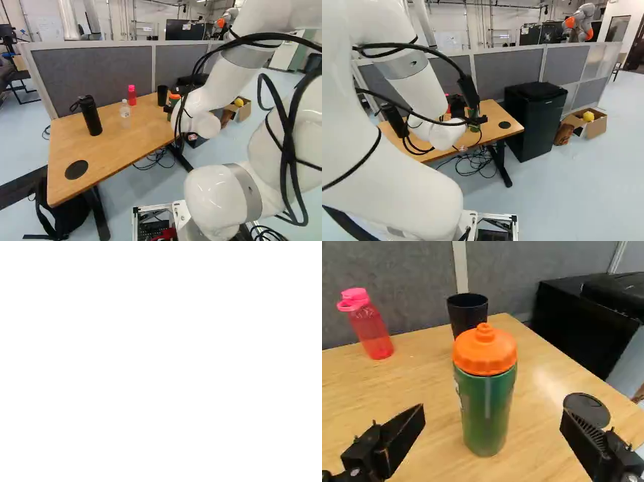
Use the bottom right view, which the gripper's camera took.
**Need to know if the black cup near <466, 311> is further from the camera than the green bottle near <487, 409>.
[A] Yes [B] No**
A

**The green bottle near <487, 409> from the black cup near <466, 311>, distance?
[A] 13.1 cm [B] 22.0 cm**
B

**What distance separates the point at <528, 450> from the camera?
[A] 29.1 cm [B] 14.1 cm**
A

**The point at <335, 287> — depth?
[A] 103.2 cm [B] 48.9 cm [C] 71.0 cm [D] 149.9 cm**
B

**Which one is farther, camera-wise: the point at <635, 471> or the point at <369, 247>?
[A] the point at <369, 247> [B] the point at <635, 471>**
A

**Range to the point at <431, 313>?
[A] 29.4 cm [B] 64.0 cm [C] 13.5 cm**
B

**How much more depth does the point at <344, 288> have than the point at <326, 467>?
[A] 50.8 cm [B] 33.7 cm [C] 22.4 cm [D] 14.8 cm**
C

